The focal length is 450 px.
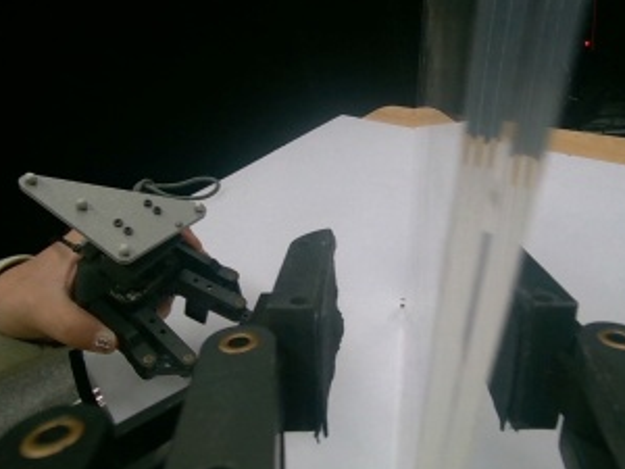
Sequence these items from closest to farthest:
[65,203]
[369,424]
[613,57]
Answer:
[65,203], [369,424], [613,57]

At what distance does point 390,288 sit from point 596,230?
7.42 inches

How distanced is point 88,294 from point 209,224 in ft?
0.95

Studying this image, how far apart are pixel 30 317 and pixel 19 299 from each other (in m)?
0.01

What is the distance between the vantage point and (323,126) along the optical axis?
29.06 inches

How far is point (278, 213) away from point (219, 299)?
24.7cm

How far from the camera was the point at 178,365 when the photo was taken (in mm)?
285

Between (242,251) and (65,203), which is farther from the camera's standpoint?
(242,251)

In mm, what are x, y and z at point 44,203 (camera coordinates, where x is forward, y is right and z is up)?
(247, -137, 16)

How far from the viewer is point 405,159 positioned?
0.57 metres

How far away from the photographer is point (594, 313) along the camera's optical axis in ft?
0.99

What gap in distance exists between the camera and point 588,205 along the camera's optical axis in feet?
1.32

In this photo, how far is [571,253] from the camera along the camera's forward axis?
0.36 meters

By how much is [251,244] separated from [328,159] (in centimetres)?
19.2

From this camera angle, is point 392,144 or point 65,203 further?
point 392,144

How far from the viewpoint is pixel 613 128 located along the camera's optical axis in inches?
71.55

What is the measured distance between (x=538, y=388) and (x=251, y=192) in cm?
55.3

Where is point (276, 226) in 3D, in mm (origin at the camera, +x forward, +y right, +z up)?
(519, -40, 9)

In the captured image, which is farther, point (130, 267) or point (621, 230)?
point (621, 230)

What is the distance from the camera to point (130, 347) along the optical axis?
0.927 feet

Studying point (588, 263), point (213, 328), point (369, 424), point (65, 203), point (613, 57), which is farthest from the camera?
point (613, 57)

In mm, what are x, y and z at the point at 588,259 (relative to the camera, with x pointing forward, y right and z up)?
(347, 226, -20)

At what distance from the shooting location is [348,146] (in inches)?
25.32
